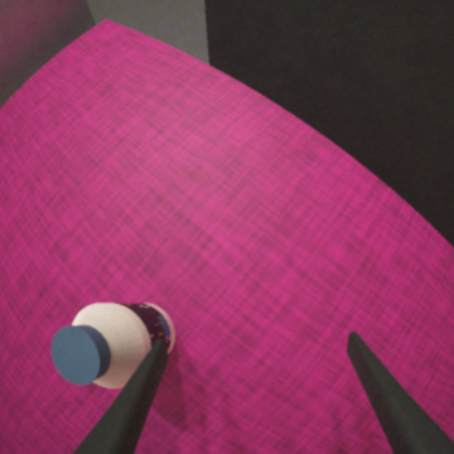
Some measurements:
| fingers to the surface at [130, 291] forward along the approach axis (metres) | 0.086 |
| gripper approach distance the surface at [279, 327] (metres) | 0.078 |
| fingertip distance (the bottle) (metres) | 0.078 |
| the surface at [13, 307] distance (gripper tips) (metres) | 0.270 |
| gripper lateral delta to the surface at [279, 327] (metres; positive means right) | +0.021 |
| left/right shift for the surface at [130, 291] (metres; positive means right) | -0.110 |
